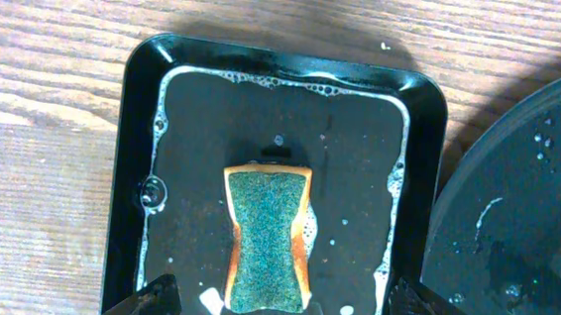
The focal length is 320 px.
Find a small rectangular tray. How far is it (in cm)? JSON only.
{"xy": [137, 149], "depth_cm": 19.6}
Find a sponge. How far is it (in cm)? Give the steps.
Pixel: (268, 238)
Edges: (268, 164), (268, 309)
Span in pixels = 309 - 164 = 145 px
Actual span ≈ 8.8 cm
Depth = focal length · actual span / span in pixels = 320 · 8.8 / 145 = 19.4 cm
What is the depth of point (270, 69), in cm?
20.6
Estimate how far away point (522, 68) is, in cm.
23.0
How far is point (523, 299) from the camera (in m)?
0.24
